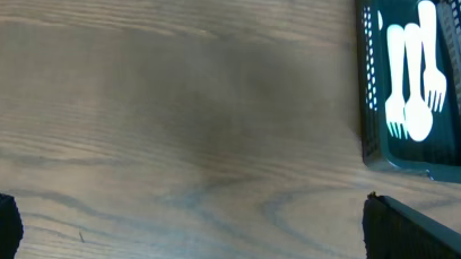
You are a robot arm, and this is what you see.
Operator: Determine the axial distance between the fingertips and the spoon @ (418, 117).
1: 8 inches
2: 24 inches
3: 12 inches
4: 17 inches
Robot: 3
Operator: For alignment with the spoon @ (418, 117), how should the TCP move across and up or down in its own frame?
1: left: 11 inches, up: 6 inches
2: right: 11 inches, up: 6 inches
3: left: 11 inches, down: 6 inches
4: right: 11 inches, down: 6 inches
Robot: 4
